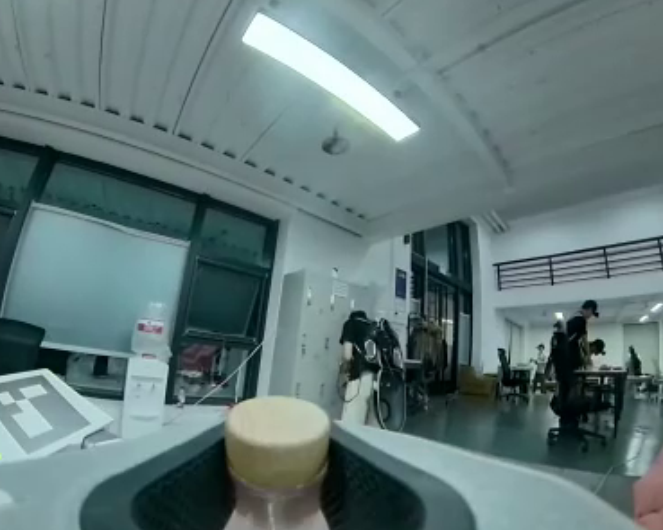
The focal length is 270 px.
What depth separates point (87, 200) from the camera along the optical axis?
2.039 meters

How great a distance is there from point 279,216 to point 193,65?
74.57 inches

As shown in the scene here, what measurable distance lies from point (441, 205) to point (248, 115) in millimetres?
2215

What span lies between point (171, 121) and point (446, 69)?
2220mm

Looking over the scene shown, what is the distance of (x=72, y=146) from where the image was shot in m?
1.823

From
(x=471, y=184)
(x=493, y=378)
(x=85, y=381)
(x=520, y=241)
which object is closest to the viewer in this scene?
(x=85, y=381)

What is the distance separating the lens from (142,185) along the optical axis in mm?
2398

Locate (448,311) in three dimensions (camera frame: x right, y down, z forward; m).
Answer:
(2.545, 0.974, 5.755)

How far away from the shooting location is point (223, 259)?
2.789 m

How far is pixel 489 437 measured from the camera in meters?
2.443

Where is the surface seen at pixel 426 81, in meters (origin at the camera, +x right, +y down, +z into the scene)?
(0.618, -1.133, 1.538)

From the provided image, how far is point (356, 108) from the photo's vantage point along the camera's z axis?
159.1 centimetres

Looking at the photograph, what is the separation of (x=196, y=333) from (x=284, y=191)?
1.834 m

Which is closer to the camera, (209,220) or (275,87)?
(275,87)

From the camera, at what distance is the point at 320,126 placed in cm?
219.2

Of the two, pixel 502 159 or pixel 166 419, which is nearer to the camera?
pixel 166 419

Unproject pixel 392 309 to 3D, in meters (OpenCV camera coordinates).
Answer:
(0.912, 0.654, 4.013)

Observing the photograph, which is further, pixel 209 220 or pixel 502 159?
pixel 209 220

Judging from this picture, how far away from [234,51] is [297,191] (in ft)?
5.749

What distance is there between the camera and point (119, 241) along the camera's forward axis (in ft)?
7.131

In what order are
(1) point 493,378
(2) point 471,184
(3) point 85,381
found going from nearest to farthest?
(3) point 85,381
(2) point 471,184
(1) point 493,378

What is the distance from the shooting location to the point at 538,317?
6.556m

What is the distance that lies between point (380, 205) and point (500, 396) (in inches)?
186.20
